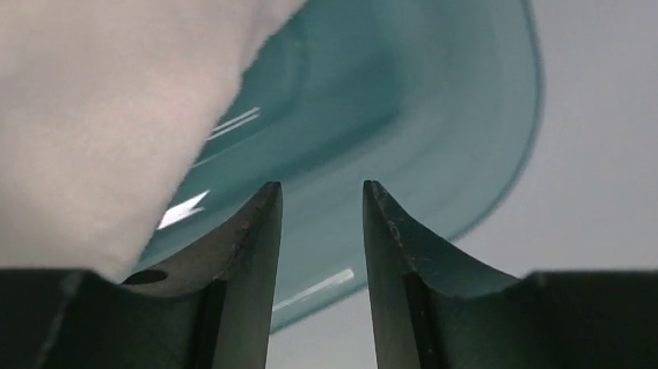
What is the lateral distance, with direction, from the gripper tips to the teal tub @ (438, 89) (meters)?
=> right 0.072 m
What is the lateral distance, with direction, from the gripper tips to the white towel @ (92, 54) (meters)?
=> left 0.115 m
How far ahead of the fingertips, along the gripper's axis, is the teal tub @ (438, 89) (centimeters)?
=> 12.0 cm
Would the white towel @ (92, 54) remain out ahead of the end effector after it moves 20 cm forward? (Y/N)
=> N
